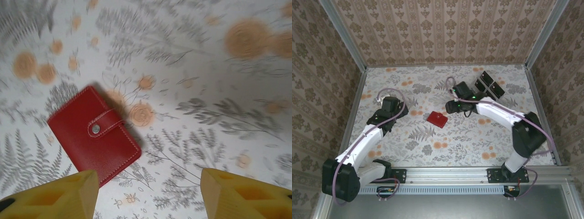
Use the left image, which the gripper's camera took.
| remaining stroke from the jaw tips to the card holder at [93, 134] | 99 millimetres |
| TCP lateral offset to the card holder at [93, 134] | left 60 millimetres |
